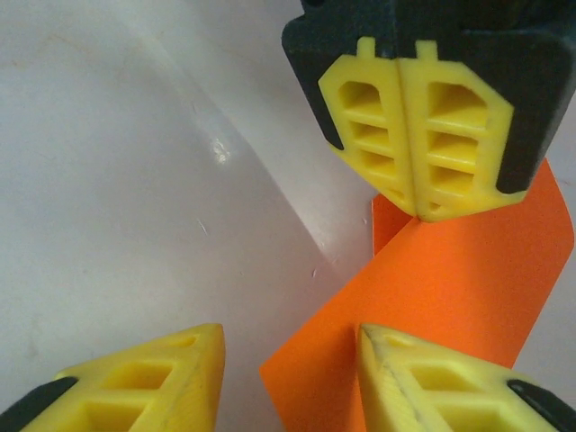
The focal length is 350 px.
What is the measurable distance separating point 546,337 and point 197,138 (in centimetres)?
19.6

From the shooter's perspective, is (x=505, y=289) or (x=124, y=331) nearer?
(x=124, y=331)

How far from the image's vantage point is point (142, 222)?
0.117 m

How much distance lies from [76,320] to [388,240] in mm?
117

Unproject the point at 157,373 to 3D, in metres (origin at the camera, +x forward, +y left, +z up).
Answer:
(0.072, 0.026, -0.032)

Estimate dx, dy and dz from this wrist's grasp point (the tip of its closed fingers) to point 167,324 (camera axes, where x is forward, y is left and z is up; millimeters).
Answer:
(16, 38, 0)

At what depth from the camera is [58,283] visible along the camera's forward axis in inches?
3.99

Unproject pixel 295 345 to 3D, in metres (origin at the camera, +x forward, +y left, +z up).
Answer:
(0.082, -0.002, -0.030)

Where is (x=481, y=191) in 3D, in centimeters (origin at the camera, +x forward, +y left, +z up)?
(8.0, -4.4, 0.6)

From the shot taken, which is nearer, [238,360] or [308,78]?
[308,78]

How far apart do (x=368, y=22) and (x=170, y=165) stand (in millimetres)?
89

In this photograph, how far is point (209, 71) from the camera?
151 millimetres

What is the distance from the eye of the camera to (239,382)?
112 millimetres

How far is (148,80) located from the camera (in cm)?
13.7

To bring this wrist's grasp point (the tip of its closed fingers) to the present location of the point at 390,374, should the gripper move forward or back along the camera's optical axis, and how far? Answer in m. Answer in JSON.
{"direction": "back", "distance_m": 0.029}

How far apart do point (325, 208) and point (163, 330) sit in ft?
0.259

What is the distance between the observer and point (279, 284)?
5.10 inches

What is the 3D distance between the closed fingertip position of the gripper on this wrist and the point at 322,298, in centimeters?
4.3

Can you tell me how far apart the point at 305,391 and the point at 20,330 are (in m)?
0.077

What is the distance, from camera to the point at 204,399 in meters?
0.071

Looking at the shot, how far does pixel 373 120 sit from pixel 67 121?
4.03 inches

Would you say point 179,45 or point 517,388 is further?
point 179,45

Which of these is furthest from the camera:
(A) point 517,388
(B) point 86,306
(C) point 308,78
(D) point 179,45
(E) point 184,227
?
(D) point 179,45

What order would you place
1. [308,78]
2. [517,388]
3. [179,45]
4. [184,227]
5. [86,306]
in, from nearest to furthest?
[517,388] < [308,78] < [86,306] < [184,227] < [179,45]

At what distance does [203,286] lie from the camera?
118mm

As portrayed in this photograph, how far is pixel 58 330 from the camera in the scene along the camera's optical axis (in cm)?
9.7

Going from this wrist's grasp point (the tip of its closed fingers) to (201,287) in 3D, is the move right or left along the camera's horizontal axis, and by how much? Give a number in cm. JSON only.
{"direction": "left", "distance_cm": 3.0}
